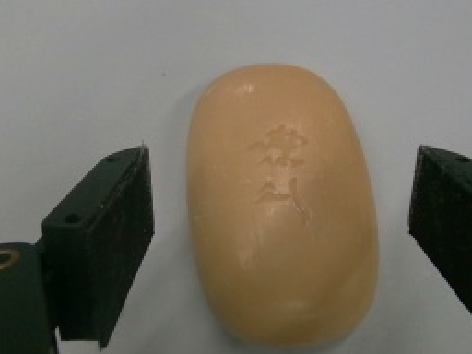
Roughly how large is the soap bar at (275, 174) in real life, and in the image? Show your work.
Real size ≈ 9.0 cm
Edges: (260, 65), (300, 345)
Size in pixels = √((300 − 260)² + (345 − 65)²) = 283 px
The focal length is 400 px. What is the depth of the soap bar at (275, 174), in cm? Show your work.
Distance = focal length × real size ÷ size in pixels = 400 × 9.0 ÷ 283 = 12.7 cm
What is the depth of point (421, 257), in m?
0.14
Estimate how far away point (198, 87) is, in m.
0.16
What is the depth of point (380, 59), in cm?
16.8
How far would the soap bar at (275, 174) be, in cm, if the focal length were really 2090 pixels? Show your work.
Distance = focal length × real size ÷ size in pixels = 2090 × 9.0 ÷ 283 = 66.5 cm
